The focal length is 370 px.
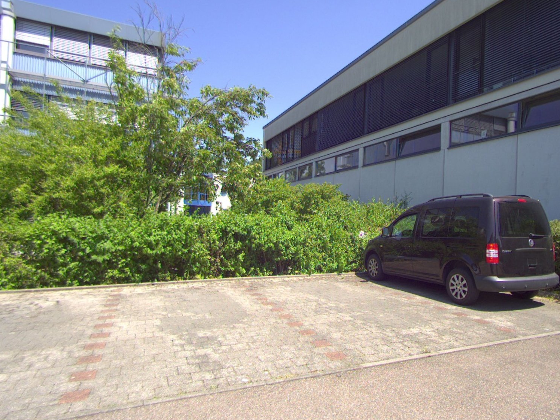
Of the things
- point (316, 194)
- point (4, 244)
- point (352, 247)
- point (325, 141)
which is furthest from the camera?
point (325, 141)

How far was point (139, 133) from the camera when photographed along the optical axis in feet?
31.9

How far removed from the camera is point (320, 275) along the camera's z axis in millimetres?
8823

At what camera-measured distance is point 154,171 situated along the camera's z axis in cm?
1088

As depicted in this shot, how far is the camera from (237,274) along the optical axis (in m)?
9.07

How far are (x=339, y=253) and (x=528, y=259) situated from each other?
15.1ft

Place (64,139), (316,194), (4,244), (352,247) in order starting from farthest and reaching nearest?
(316,194) > (352,247) > (64,139) > (4,244)

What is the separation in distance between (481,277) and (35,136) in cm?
969

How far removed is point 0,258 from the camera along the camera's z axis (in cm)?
724

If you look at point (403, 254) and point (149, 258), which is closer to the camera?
point (403, 254)

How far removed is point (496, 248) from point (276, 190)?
1698 cm

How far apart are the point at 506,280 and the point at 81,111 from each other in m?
9.04

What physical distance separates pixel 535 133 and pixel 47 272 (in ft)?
40.3

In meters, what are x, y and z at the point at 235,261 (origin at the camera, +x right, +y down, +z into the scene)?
(-1.02, 1.15, 8.68)

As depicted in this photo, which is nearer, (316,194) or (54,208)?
(54,208)

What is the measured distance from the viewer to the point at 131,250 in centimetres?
784

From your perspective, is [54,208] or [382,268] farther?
[54,208]

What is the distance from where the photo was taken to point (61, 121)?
338 inches

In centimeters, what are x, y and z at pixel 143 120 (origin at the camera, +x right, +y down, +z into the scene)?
(-296, -187, 834)

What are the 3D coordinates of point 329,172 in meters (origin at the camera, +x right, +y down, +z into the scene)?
(2.91, -2.09, 21.42)

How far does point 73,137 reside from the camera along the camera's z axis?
340 inches

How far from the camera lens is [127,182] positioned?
9.49 meters

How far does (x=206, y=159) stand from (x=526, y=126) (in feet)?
31.9
